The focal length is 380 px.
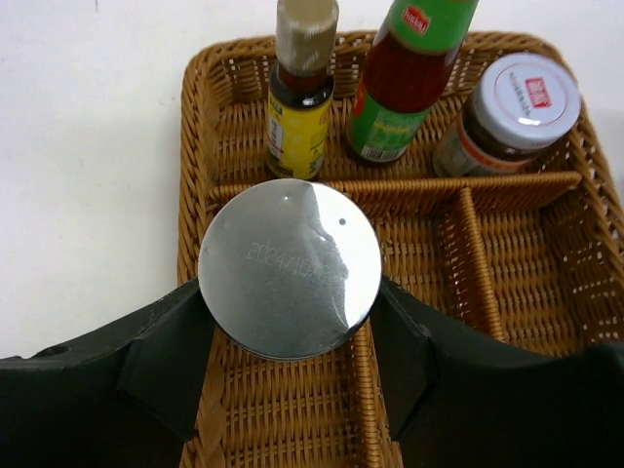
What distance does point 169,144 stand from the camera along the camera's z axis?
321 millimetres

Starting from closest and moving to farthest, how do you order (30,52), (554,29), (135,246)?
1. (135,246)
2. (30,52)
3. (554,29)

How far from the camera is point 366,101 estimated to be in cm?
24.6

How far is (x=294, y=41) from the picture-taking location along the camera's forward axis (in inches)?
6.78

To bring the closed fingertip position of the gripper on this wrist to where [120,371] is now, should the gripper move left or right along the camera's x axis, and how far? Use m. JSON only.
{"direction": "left", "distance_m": 0.031}

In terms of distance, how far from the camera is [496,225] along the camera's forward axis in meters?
0.306

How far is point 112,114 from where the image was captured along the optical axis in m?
0.327

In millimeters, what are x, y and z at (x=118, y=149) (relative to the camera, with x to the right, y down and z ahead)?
(-157, -75, 317)

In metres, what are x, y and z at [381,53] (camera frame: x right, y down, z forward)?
(0.043, -0.104, 0.211)

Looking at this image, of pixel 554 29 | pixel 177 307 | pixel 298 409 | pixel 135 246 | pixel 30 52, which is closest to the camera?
pixel 177 307

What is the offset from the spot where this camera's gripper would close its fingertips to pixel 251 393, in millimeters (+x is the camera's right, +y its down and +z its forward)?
(-32, 88, 107)

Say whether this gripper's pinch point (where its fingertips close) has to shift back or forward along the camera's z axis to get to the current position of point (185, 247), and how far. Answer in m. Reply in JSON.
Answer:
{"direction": "forward", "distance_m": 0.083}

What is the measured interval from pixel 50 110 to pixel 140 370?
335 mm

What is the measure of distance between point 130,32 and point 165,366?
1.205ft

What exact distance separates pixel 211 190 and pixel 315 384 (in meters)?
0.149

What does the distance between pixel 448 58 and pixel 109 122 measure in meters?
0.274

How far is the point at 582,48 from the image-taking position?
1.244 ft

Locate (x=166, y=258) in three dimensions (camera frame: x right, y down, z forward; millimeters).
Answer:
(-107, 15, 292)

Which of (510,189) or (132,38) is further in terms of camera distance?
(132,38)

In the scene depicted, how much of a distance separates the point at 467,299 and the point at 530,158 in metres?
0.102

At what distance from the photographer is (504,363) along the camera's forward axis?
2.39 inches

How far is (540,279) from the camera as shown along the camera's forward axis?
292mm

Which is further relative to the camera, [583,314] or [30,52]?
[30,52]

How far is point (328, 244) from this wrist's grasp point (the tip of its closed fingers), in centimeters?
3.5

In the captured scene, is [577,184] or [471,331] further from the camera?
[577,184]

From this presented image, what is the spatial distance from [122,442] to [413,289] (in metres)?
0.241

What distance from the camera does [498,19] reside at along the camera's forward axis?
38.4cm
